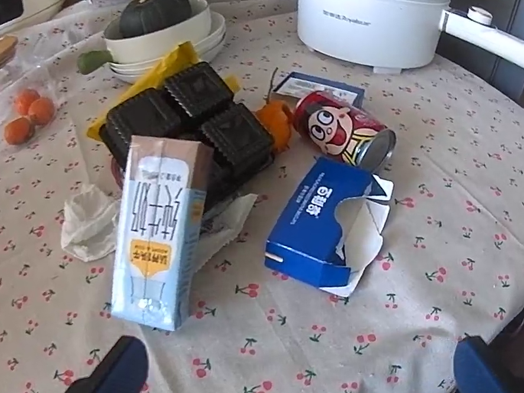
To start with the rightmost of the two items in the image, which should the arm pick up, the red cartoon-print can at <355, 139> or the long handle at <480, 33>? -> the long handle
If you reflected this image in a mirror held along its side edge, would the reflection show the long handle at <480, 33> to the left or right of the red cartoon-print can at <355, 139>? -> left
Trimming the picture strip by strip from its bottom, does the red cartoon-print can at <355, 139> survive longer than the long handle at <480, 33>? -> no
